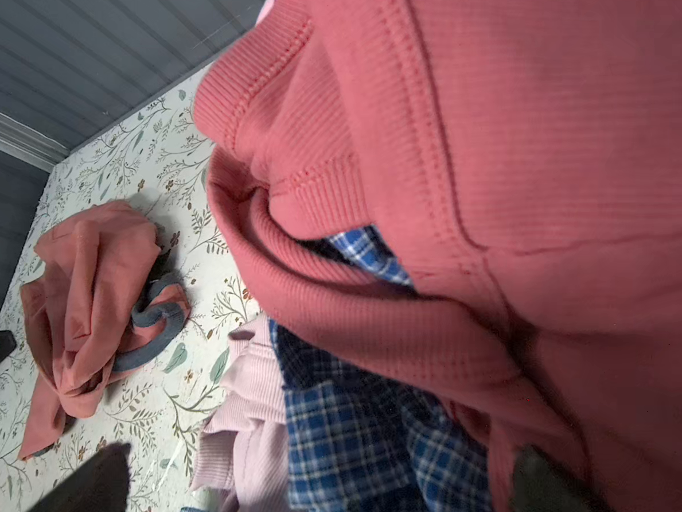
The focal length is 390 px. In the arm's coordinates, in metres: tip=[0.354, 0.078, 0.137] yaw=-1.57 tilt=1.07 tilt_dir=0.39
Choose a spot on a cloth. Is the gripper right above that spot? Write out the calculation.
Cloth: pixel (611, 156)
Where the gripper would land: (378, 466)
Gap right in the image: about 0.072 m
Gap up in the image: about 0.042 m
Image right, in the arm's axes = (cos(yaw), sin(yaw)) = (cos(-1.57), sin(-1.57)) = (0.001, -1.000)
Image up, in the arm's axes = (-sin(yaw), cos(yaw)) = (1.000, 0.001)
Move = gap right * image right + gap up * image up = 0.072 * (0.001, -1.000) + 0.042 * (1.000, 0.001) = (0.042, -0.072) m
New position = tip + move = (0.354, 0.078) + (0.042, -0.072) = (0.396, 0.006) m
Length of the move = sqrt(0.042^2 + (-0.072)^2) = 0.083 m
Lined up (within 0.02 m)? 0.083 >= 0.02, so no
